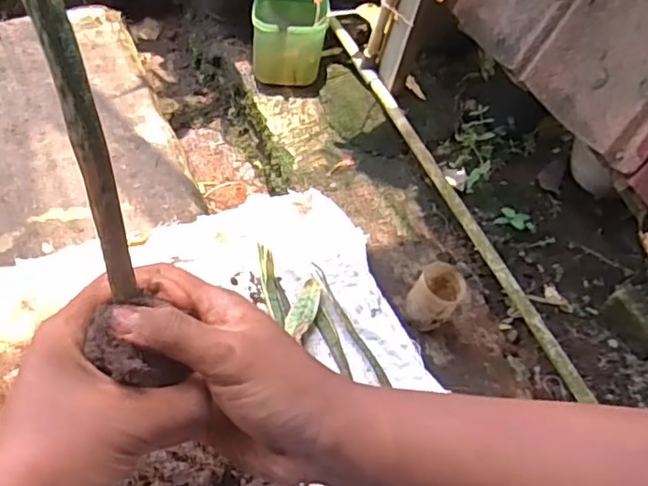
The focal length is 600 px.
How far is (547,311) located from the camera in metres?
1.057

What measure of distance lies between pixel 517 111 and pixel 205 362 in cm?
110.8

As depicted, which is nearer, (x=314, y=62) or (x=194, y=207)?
(x=194, y=207)

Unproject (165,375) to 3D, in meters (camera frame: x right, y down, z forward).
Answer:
(-0.078, 0.064, 0.288)

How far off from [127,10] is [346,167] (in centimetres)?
80.8

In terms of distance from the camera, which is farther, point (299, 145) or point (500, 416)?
point (299, 145)

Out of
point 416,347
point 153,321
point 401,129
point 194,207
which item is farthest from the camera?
point 401,129

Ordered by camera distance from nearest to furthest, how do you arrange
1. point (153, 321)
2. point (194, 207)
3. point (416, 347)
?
point (153, 321), point (416, 347), point (194, 207)

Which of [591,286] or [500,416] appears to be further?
[591,286]

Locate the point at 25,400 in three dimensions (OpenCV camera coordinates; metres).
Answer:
(-0.143, 0.076, 0.274)

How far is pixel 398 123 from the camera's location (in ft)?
3.934

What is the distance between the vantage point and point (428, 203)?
1169 mm

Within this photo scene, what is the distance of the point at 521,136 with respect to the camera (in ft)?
4.138

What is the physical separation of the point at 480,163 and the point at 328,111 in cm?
31.6

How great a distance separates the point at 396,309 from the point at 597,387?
322mm

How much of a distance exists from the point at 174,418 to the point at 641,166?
77.5 centimetres

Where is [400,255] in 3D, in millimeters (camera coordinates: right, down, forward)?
(125, 20, 1081)

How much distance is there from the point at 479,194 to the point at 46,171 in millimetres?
806

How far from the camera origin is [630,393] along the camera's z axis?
3.329 feet

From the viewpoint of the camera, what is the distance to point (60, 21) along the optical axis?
222 millimetres

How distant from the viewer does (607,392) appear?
1.005 meters

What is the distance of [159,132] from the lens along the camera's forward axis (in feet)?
3.787

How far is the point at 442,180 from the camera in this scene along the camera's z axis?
44.69 inches
